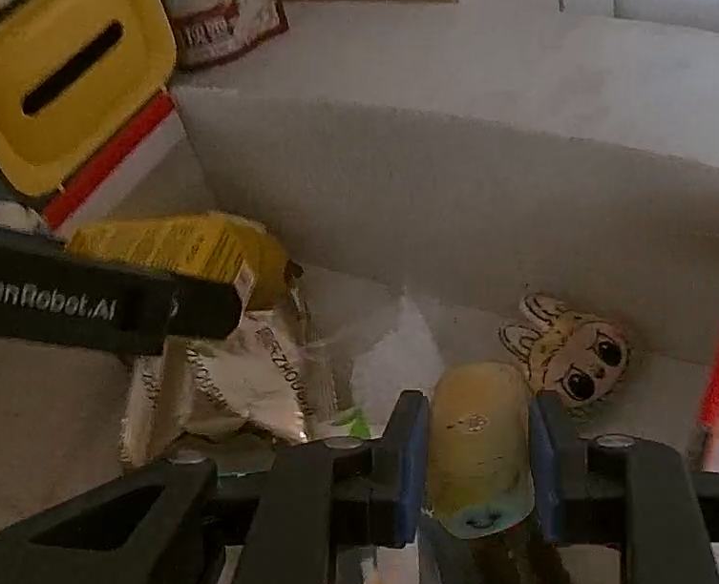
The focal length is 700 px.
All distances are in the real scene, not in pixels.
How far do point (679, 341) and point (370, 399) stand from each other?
0.430ft

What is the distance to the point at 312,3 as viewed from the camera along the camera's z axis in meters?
0.602

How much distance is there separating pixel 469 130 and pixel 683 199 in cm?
8.4

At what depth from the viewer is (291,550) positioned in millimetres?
71

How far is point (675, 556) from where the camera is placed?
64mm

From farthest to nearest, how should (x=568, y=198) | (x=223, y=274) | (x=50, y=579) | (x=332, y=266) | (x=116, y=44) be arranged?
1. (x=116, y=44)
2. (x=332, y=266)
3. (x=223, y=274)
4. (x=568, y=198)
5. (x=50, y=579)

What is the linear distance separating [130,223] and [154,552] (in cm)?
27.9

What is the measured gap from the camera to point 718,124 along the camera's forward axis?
0.381m

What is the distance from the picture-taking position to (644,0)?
1046mm

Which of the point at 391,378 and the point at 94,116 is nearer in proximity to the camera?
the point at 391,378

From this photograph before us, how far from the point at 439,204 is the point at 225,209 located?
133 millimetres

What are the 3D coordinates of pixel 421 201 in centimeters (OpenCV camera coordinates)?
(2.6, -3.8, 30.1)

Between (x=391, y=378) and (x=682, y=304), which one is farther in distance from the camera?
(x=391, y=378)

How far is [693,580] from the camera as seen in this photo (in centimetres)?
5.9

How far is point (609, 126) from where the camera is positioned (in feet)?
1.323

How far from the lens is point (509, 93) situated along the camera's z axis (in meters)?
0.449

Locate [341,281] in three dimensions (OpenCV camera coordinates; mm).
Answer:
(-9, -6, 366)

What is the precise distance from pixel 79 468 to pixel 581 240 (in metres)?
0.263

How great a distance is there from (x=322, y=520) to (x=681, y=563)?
0.125 ft

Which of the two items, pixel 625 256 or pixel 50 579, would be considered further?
pixel 625 256

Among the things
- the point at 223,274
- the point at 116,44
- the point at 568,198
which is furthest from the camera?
the point at 116,44

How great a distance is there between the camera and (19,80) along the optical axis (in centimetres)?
42.5

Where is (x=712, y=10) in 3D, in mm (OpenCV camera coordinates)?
(562, -457, 995)
